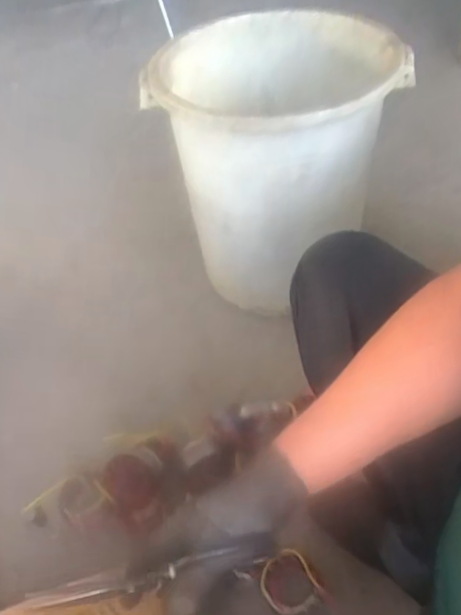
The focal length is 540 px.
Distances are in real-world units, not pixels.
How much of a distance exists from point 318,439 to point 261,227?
51.9cm

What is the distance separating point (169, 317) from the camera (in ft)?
3.684

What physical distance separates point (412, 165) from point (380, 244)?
929 mm

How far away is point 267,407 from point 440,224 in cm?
78.6

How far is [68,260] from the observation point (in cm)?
108.7

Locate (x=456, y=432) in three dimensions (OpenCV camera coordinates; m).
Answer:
(0.212, 0.116, 0.503)

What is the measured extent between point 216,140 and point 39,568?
27.95 inches

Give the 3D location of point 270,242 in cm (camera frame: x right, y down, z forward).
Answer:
(6.9, -11.4, 94.4)

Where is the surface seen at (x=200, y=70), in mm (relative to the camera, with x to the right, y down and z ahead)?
(-55, -437, 1006)

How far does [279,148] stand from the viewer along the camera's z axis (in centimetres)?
80.7

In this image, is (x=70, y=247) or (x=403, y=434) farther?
(x=70, y=247)

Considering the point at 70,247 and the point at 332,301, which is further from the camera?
the point at 70,247

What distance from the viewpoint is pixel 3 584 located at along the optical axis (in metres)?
0.798

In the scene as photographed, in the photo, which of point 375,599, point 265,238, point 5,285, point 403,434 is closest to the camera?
point 403,434

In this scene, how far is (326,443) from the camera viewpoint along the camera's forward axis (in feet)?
1.497

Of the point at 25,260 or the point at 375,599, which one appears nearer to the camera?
the point at 375,599

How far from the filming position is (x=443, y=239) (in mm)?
1385

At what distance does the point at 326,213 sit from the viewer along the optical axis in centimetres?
92.7

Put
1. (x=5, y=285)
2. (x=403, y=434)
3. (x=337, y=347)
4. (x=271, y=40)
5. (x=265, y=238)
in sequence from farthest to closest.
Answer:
(x=5, y=285) > (x=271, y=40) > (x=265, y=238) > (x=337, y=347) > (x=403, y=434)

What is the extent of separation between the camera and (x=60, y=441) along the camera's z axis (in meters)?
1.045

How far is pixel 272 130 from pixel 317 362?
39.0cm

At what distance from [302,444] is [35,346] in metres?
0.786

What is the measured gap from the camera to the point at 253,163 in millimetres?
825
